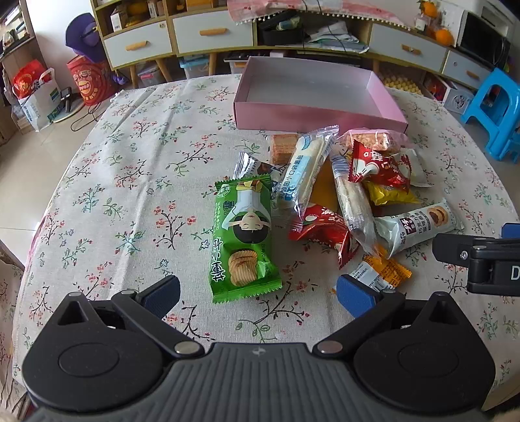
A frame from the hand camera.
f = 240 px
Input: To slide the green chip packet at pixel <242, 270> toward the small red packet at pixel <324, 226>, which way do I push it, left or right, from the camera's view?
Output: right
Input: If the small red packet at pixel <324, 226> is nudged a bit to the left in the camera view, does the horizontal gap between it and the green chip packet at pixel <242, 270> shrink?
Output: yes
